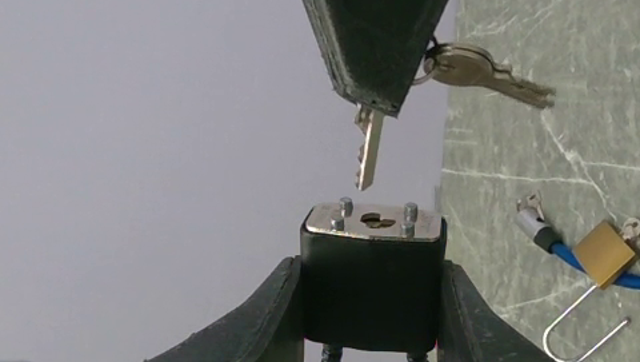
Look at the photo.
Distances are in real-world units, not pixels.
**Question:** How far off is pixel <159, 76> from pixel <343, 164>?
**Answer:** Around 258mm.

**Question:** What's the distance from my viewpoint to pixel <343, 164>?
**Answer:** Its depth is about 806mm.

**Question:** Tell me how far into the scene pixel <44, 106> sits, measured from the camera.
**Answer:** The depth is 699mm.

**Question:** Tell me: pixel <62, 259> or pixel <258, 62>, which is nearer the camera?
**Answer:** Pixel <62, 259> is the nearer one.

